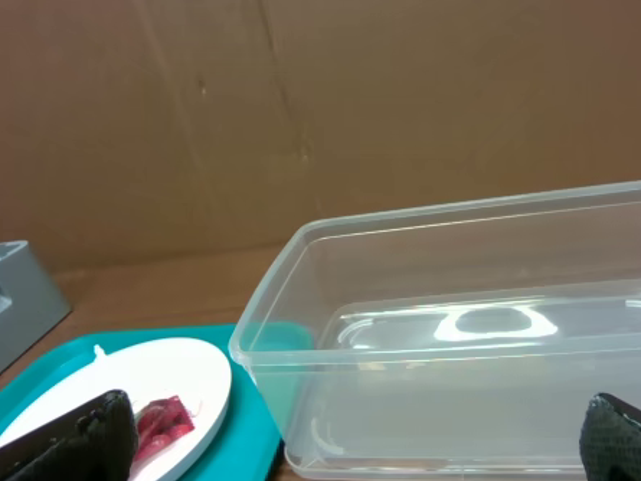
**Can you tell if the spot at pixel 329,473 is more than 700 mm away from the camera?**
Nope.

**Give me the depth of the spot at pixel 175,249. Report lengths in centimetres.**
Around 71.9 cm.

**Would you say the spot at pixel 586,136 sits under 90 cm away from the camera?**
Yep.

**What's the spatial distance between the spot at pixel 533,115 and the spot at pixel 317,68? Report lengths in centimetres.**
Around 26.2 cm.

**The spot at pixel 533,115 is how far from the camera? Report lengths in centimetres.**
Around 53.4 cm.

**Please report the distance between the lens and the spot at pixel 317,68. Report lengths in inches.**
Around 22.0 in.

